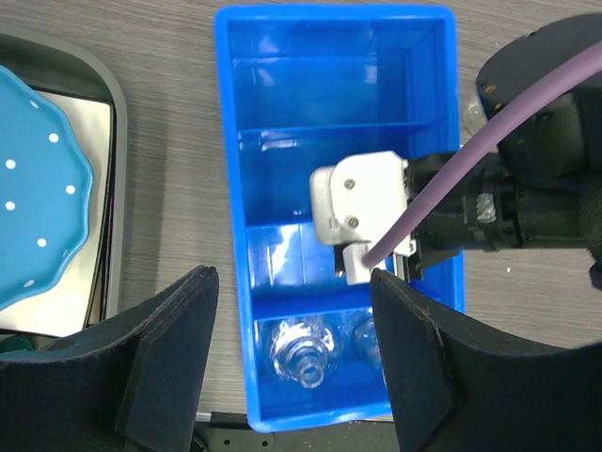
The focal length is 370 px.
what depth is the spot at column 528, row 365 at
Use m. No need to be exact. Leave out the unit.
0.05

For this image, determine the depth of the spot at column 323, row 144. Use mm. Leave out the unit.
381

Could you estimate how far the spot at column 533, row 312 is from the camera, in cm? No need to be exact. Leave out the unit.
44

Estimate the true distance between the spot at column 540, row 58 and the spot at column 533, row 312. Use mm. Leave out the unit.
375

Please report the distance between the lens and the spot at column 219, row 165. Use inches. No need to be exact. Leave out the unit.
15

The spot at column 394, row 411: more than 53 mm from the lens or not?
yes

